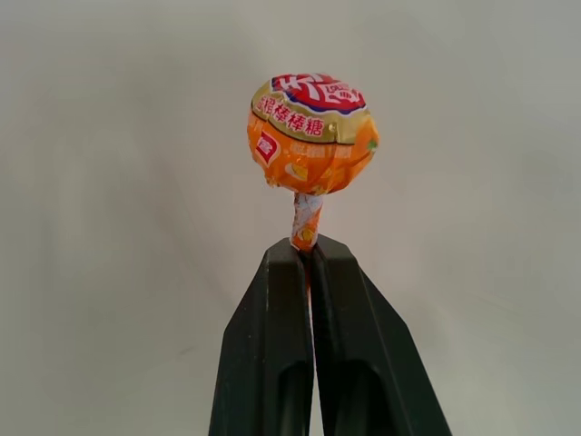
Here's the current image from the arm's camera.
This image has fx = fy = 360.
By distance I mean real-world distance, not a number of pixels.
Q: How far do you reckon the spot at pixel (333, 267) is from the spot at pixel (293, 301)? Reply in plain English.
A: A straight line from the spot at pixel (333, 267) to the spot at pixel (293, 301) would be 1.4 centimeters long.
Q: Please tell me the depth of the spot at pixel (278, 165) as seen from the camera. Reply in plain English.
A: The z-distance from the camera to the spot at pixel (278, 165) is 7.8 centimeters.
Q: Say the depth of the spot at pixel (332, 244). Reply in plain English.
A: The distance between the camera and the spot at pixel (332, 244) comes out to 8.7 centimeters.
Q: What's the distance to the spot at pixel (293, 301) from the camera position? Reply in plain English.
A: The spot at pixel (293, 301) lies at roughly 6.8 centimeters from the camera.
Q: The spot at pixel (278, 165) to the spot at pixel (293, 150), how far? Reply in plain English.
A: The straight-line distance between the spot at pixel (278, 165) and the spot at pixel (293, 150) is 0.5 centimeters.
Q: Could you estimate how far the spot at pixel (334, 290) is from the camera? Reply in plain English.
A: The spot at pixel (334, 290) sits 7.1 centimeters from the camera.
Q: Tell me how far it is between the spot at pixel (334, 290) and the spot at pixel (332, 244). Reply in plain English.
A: Straight-line distance, the spot at pixel (334, 290) to the spot at pixel (332, 244): 1.8 centimeters.
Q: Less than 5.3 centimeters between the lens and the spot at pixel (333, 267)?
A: No.
